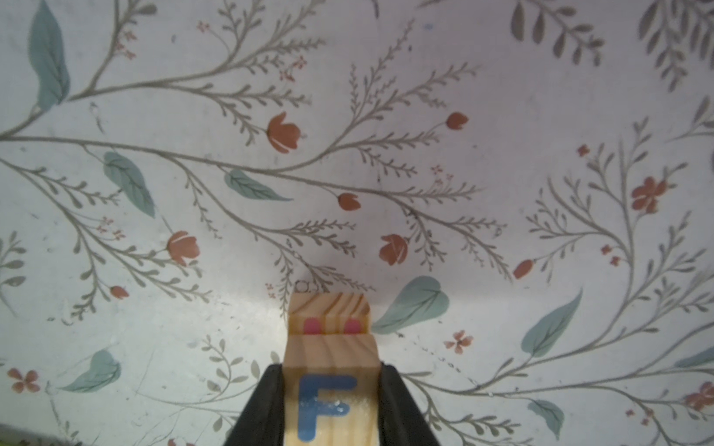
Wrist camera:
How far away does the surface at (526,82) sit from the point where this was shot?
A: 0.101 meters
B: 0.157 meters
A: 0.101 meters
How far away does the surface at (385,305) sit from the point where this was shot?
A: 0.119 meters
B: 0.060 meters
A: 0.119 meters
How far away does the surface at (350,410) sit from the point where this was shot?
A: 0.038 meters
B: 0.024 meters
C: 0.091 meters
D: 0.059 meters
C: 0.091 meters
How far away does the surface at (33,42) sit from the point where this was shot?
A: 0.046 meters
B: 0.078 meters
B: 0.078 meters
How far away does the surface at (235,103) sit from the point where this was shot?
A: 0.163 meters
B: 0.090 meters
B: 0.090 meters
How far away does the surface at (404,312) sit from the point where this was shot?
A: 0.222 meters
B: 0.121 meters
B: 0.121 meters
